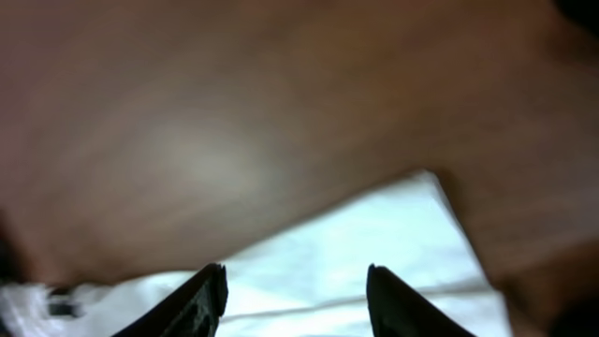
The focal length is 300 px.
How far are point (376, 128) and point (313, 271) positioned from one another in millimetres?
135

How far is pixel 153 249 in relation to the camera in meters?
0.344

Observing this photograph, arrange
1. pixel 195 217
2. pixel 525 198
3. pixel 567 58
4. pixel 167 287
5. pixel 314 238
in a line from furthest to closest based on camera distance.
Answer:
1. pixel 167 287
2. pixel 195 217
3. pixel 314 238
4. pixel 525 198
5. pixel 567 58

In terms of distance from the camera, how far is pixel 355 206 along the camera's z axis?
240mm

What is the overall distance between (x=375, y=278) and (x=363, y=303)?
0.619 ft

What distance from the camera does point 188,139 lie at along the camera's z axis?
291mm

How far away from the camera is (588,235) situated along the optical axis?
185 mm

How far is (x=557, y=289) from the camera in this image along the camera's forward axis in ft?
0.647

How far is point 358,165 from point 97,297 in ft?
1.331

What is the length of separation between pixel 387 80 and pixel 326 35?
0.182ft

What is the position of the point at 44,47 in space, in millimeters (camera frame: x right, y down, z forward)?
(-290, -138, 345)

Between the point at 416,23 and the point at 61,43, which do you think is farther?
the point at 61,43

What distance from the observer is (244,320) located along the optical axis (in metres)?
0.311

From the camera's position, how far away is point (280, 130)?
251 millimetres

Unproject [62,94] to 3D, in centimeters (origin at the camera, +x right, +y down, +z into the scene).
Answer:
(-27.4, -8.6, 35.1)

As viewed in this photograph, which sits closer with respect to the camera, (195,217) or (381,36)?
(381,36)

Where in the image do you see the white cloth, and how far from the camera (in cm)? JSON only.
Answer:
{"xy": [374, 253], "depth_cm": 24.1}

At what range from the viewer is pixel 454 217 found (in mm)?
213
